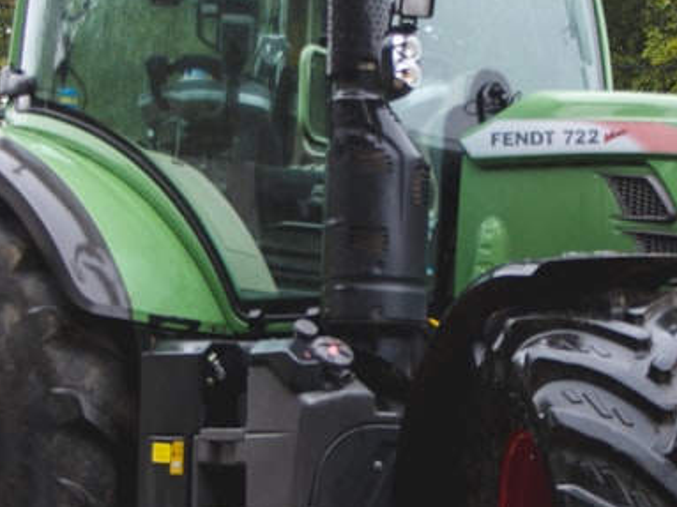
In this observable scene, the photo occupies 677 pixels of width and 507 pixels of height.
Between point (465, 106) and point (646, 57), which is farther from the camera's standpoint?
point (646, 57)

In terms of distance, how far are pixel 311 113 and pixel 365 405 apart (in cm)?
107

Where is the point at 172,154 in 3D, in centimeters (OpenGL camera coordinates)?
(-54, 32, -693)

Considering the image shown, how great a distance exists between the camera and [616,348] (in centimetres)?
496

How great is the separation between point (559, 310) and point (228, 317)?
1471 mm

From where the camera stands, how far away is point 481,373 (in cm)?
542

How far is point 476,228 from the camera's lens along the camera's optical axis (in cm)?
625

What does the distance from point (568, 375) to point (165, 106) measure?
246 cm

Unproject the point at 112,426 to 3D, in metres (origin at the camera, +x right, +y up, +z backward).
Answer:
(-0.69, -0.53, -6.43)

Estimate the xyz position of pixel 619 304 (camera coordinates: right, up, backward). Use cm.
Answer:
(70, -13, -529)

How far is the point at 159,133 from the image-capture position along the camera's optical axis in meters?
6.98

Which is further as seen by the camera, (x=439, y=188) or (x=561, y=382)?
(x=439, y=188)

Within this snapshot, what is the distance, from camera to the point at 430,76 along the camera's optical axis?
6.48 meters

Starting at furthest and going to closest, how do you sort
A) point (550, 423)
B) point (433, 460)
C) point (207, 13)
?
point (207, 13), point (433, 460), point (550, 423)

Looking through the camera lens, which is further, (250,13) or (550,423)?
(250,13)

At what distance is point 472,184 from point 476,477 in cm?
112

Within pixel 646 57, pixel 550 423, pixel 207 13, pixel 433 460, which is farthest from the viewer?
pixel 646 57

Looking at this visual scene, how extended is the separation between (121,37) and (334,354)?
171 cm

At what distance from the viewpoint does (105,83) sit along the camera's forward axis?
7.20 m

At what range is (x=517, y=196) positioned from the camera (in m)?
6.16

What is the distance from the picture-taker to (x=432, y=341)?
5654 millimetres

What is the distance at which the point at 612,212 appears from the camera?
594cm

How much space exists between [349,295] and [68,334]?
95 centimetres
